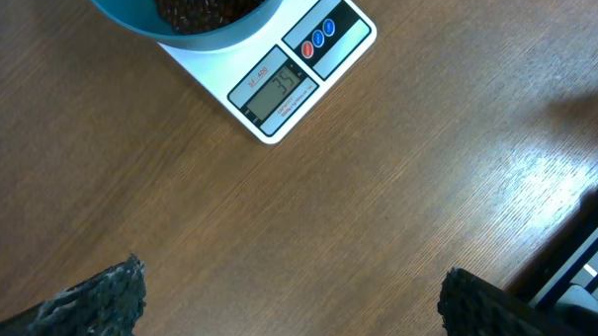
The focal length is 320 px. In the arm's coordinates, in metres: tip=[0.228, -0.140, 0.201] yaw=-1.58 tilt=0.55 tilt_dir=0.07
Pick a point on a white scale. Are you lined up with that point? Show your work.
White scale: at (268, 76)
Going straight down, the gripper lands at: (307, 224)
Offset right in the image ≈ -0.037 m
Offset up in the image ≈ 0.137 m
Image right, in the arm's axes = (cos(yaw), sin(yaw)) = (cos(-1.58), sin(-1.58)) = (-0.009, -1.000)
Image up, in the arm's axes = (-sin(yaw), cos(yaw)) = (1.000, -0.009)
Move = offset right × image right + offset up × image up = -0.037 × (-0.009, -1.000) + 0.137 × (1.000, -0.009) = (0.137, 0.036) m
New position = tip + move = (0.228, -0.140) + (0.137, 0.036) = (0.365, -0.104) m
Length of the move = √(0.137² + 0.036²) = 0.142 m
Lined up (within 0.02 m)? 0.142 ≥ 0.02, so no
